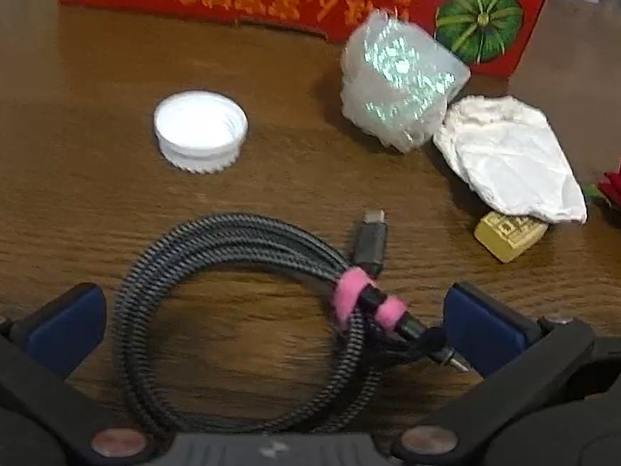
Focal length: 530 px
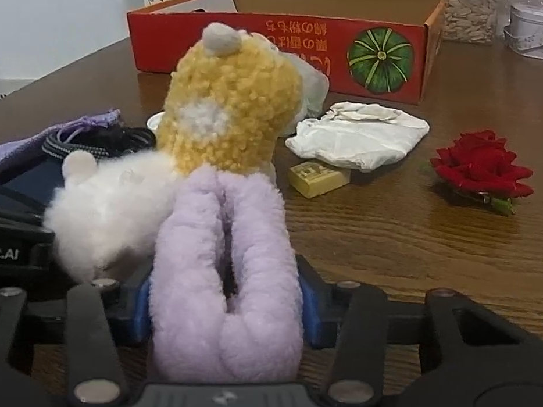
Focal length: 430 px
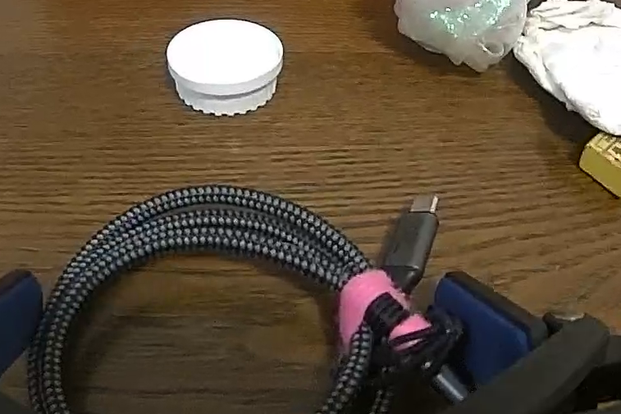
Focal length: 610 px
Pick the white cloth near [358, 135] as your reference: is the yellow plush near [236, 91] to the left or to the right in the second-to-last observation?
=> left
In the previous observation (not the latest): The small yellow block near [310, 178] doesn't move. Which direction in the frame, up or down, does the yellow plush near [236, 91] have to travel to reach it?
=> down
